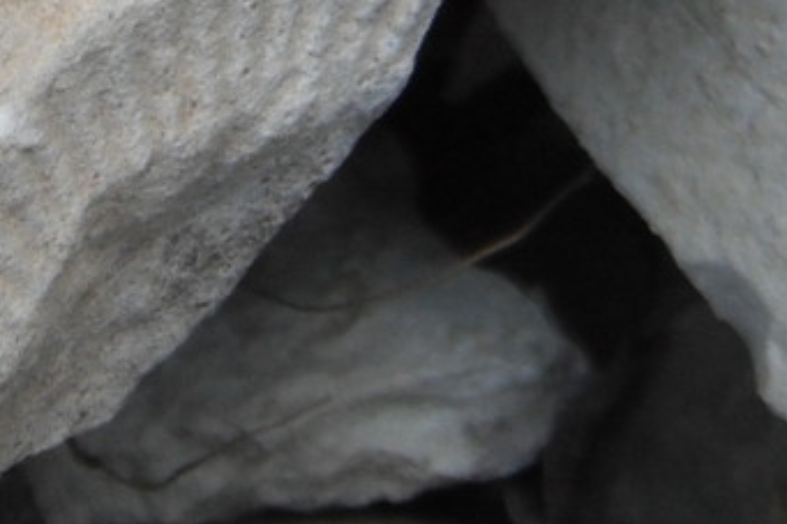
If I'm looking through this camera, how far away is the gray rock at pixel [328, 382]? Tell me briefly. The camera sees the gray rock at pixel [328, 382] at a depth of 296 millimeters.
